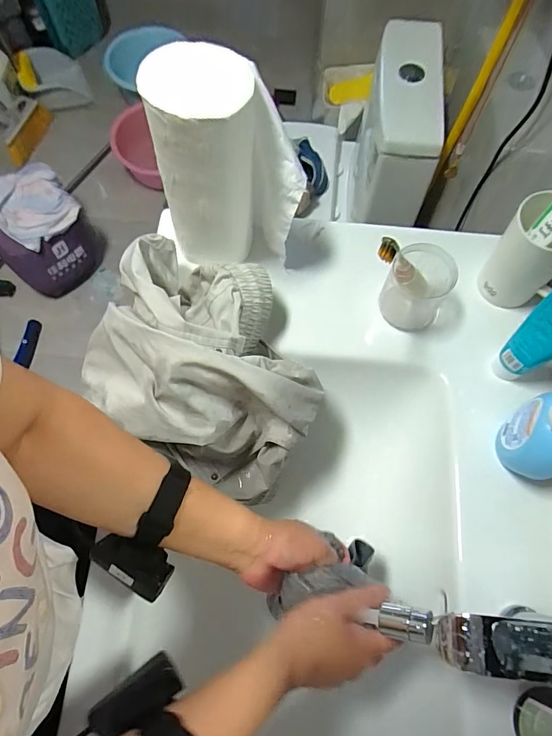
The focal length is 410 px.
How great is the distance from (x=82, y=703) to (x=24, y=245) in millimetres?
1346

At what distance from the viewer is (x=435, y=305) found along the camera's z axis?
534mm

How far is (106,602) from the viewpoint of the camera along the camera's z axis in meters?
0.38

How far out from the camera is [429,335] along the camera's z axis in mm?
544

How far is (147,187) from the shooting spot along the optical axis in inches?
71.29

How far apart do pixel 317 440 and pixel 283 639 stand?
297mm

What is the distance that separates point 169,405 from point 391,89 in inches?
36.83

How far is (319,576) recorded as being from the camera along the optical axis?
360 mm

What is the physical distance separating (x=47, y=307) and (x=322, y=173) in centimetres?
103.6

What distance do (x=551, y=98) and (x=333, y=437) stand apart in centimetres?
56.8

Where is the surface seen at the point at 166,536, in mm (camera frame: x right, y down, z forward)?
(-94, 146, 327)

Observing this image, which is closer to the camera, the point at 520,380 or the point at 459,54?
the point at 520,380

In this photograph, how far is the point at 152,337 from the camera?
405 mm

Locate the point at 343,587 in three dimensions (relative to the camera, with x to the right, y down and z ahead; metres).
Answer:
(0.063, 0.208, 0.353)

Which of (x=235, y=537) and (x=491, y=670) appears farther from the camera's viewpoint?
(x=235, y=537)

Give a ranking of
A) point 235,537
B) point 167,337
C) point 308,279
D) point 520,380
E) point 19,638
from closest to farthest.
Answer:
point 19,638
point 235,537
point 167,337
point 520,380
point 308,279

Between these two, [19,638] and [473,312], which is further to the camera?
[473,312]

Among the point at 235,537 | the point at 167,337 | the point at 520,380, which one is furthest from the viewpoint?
the point at 520,380

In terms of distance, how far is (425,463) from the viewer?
522 millimetres

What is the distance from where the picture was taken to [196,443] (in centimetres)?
42.2

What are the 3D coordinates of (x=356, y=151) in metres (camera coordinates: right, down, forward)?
(0.238, -0.613, 1.379)

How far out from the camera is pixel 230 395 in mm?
441

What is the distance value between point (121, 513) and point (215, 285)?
0.26 meters
